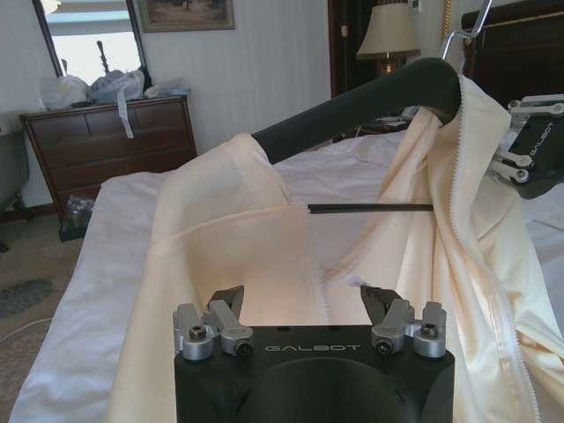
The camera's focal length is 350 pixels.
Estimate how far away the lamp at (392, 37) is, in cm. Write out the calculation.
True size ~ 36.0 cm
Endpoints: (367, 29), (417, 46)
Size in pixels = sqrt((417 - 367)**2 + (46 - 29)**2) = 53 px
Distance = focal length * true size / size in pixels = 350 * 36.0 / 53 = 237.7 cm
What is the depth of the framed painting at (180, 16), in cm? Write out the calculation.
True size ~ 79.7 cm
Endpoints: (141, 16), (233, 16)
Size in pixels = 233 - 141 = 92 px
Distance = focal length * true size / size in pixels = 350 * 79.7 / 92 = 303.2 cm
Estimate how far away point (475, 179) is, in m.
0.31
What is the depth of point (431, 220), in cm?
34.0
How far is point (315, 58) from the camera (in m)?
3.61
